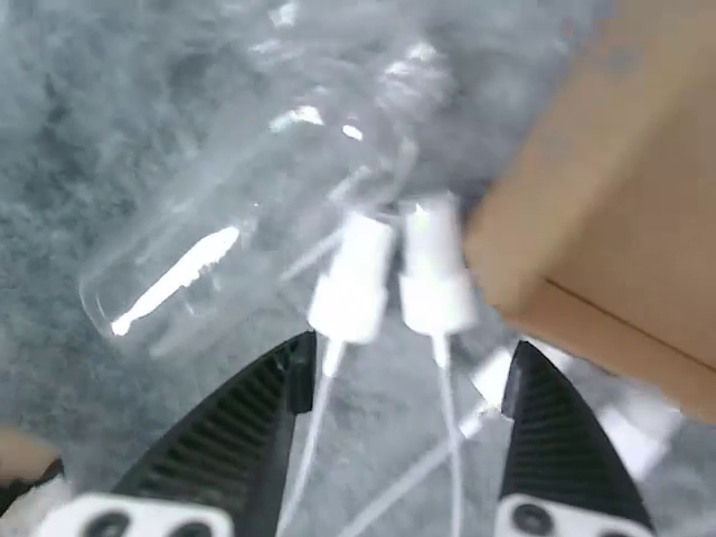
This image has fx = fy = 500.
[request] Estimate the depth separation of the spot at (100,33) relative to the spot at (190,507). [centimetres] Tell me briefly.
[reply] Roughly 6.7 centimeters farther from the camera.
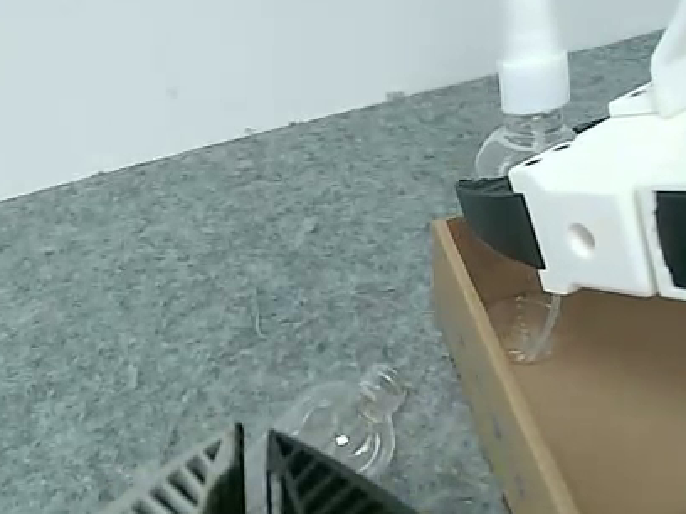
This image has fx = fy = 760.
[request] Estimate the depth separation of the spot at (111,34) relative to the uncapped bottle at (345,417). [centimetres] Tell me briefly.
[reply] Roughly 19.8 centimeters farther from the camera.
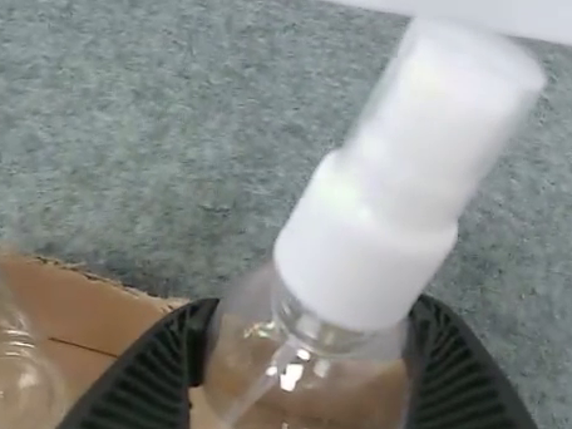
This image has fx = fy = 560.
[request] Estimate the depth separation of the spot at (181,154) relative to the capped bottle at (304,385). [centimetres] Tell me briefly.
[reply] Roughly 15.0 centimeters farther from the camera.
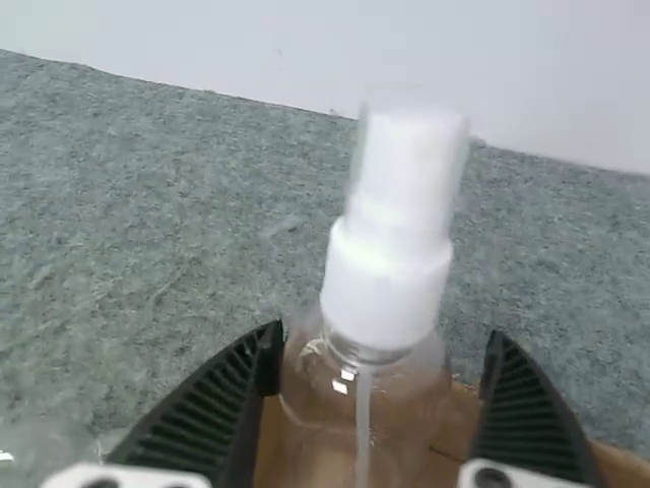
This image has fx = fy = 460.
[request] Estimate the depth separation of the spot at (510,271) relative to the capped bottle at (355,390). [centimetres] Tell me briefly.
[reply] Roughly 20.8 centimeters farther from the camera.
